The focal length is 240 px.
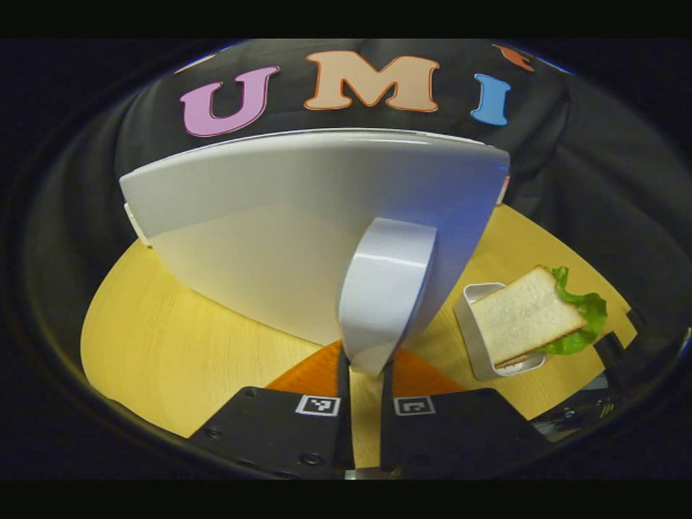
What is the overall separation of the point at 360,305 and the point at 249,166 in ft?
0.259

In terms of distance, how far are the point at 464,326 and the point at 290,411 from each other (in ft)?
0.787

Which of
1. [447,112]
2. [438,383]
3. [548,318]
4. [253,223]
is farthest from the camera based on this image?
[447,112]

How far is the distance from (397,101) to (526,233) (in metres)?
0.533

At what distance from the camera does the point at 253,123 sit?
0.469 metres

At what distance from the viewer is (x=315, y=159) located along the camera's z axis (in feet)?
0.243

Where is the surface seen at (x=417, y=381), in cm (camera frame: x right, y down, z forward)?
(3.1, 6.2, 8.6)

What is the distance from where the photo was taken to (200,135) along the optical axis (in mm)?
455

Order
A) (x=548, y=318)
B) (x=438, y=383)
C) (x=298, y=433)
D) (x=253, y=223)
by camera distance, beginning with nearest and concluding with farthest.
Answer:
1. (x=298, y=433)
2. (x=438, y=383)
3. (x=253, y=223)
4. (x=548, y=318)

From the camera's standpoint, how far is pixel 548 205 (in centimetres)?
67.1

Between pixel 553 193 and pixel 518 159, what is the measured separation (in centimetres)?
27.0

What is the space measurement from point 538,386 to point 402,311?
313 millimetres

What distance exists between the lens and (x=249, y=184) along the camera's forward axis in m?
0.092

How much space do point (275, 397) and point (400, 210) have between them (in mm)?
92

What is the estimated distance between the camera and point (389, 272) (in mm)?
66

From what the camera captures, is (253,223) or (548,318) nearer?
(253,223)

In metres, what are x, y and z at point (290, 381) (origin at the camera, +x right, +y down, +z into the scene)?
(-0.026, 0.062, 0.089)

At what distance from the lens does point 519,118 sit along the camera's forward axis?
1.271 feet

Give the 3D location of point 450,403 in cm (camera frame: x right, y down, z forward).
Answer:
(3.6, 5.9, 6.1)

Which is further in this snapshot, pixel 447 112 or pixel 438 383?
pixel 447 112

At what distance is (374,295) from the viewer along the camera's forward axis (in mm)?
65

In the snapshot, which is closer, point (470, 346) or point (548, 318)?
point (548, 318)

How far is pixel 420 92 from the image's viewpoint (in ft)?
1.429
